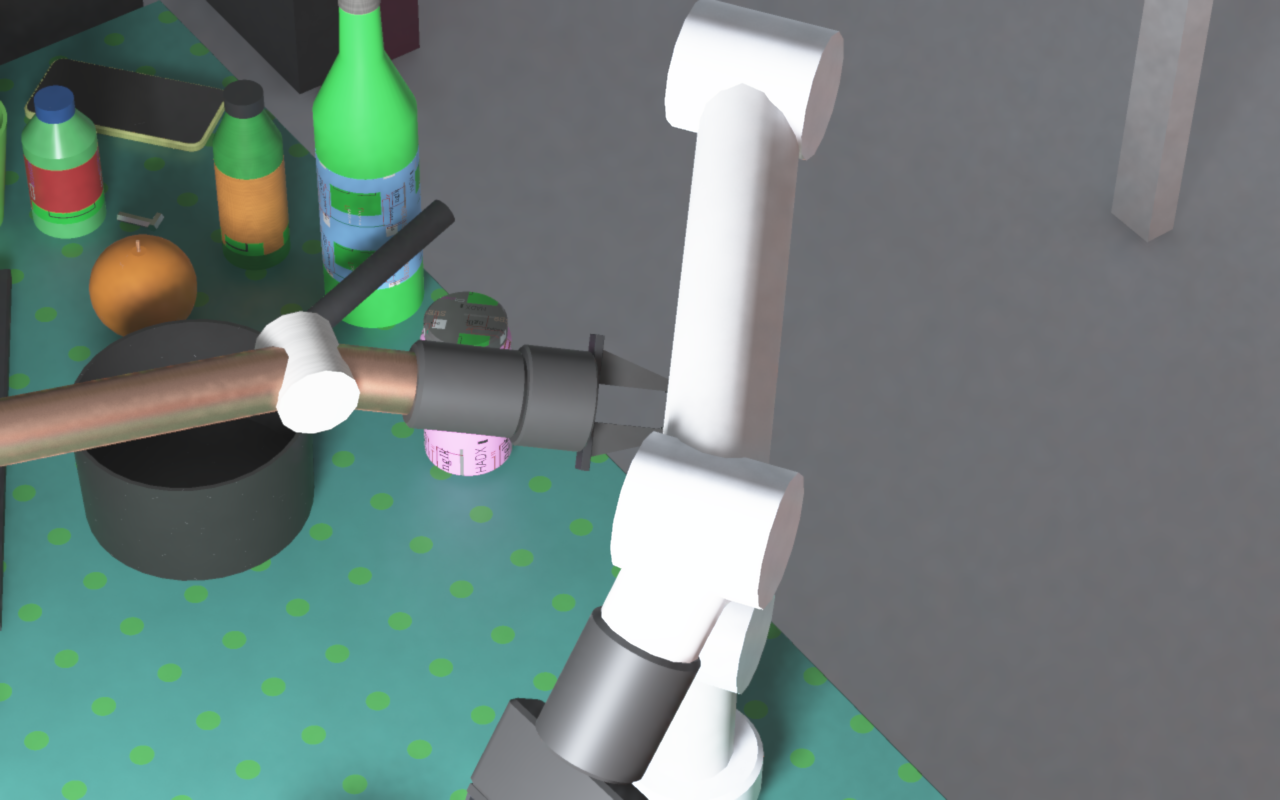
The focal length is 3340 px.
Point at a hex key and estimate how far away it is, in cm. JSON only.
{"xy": [141, 220], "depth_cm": 260.9}
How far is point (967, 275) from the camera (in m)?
3.930
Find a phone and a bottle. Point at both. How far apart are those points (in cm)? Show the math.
Phone: at (138, 104), depth ~ 270.4 cm
Bottle: at (250, 181), depth ~ 251.6 cm
Offset in the image plane ~ 13.5 cm
Depth offset = 270.4 - 251.6 = 18.8 cm
Total distance = sqrt(offset in the image plane**2 + depth offset**2) = sqrt(13.5**2 + 18.8**2) = 23.1 cm
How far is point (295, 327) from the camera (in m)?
2.193
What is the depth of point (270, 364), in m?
2.170
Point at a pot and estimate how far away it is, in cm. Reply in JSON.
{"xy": [217, 452], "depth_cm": 243.8}
